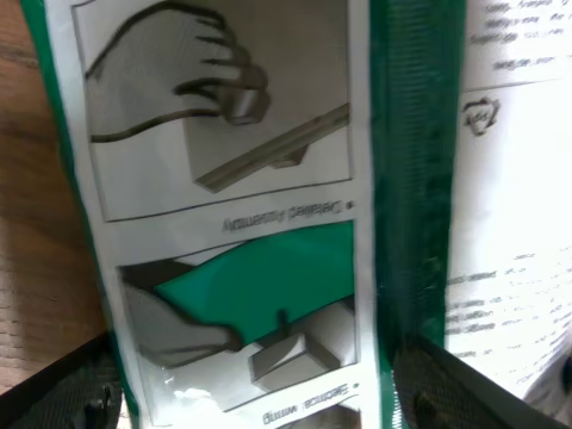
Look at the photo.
Operator: Find out if pixel x=84, y=122 is farther than 0.1 m from the camera
Answer yes or no.
Robot: no
Operator: Find out if pixel x=260, y=364 is farther than 0.1 m from the camera
Answer yes or no.
Robot: no
Operator: Find out if pixel x=495, y=74 is farther than 0.15 m from the camera
Answer yes or no.
Robot: no
Operator: Find out if pixel x=111, y=72 is farther than 0.08 m from the camera
Answer yes or no.
Robot: no
Operator: Find out if pixel x=554, y=98 is farther than 0.04 m from the camera
Answer yes or no.
Robot: yes
Operator: Find out if pixel x=482, y=271 is farther than 0.2 m from the camera
Answer yes or no.
Robot: no
Operator: Where along the depth axis is pixel x=417, y=269, counting from the camera? No need to be exact.
Robot: 0.09 m
Operator: Estimate, in the real 3D scene, the distance from pixel x=111, y=72 to pixel x=554, y=98. No need to be exact.
Robot: 0.10 m
